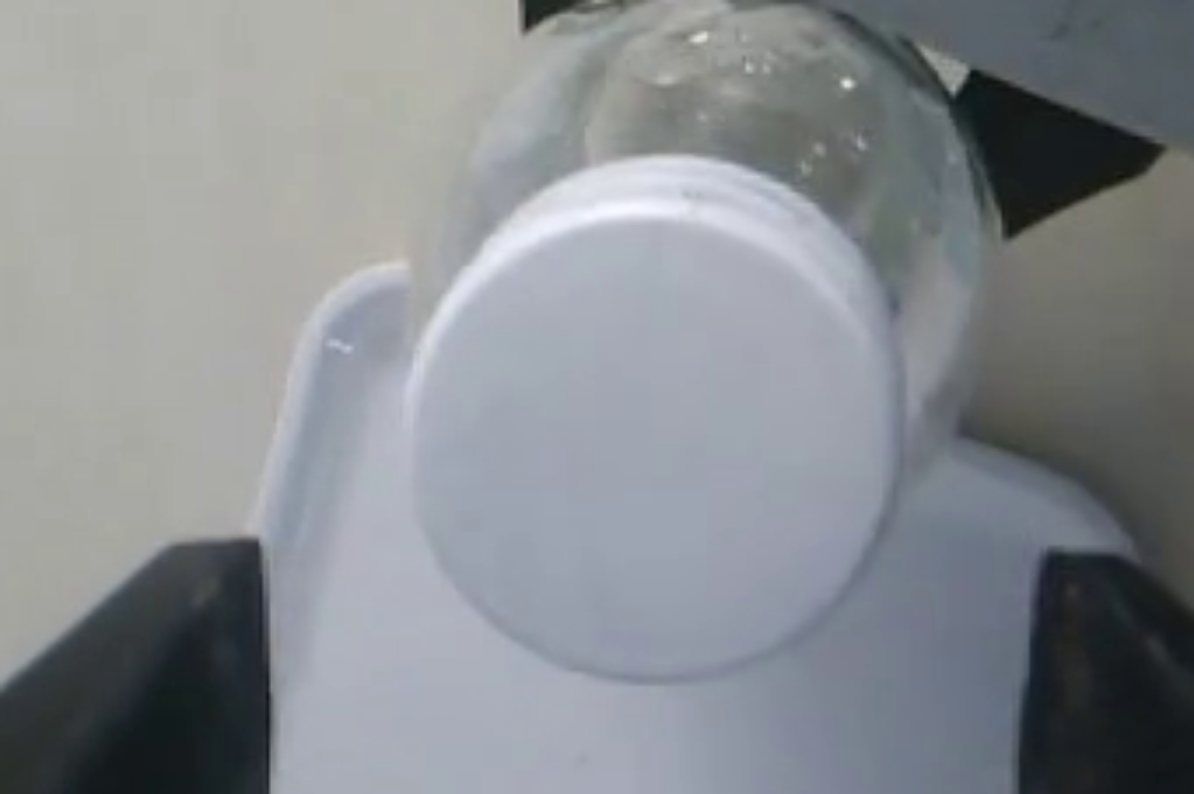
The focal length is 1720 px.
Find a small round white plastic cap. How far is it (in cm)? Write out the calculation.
Pixel: (656, 379)
Endpoints: (654, 159), (654, 680)
Size in pixels = 680 - 159 = 521 px
Physical size: about 4.0 cm
Distance = focal length * physical size / size in pixels = 1720 * 4.0 / 521 = 13.2 cm
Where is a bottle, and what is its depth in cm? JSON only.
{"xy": [709, 250], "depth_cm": 12.9}
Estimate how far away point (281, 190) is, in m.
0.403
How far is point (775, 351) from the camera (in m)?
0.128
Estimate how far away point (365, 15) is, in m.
0.394
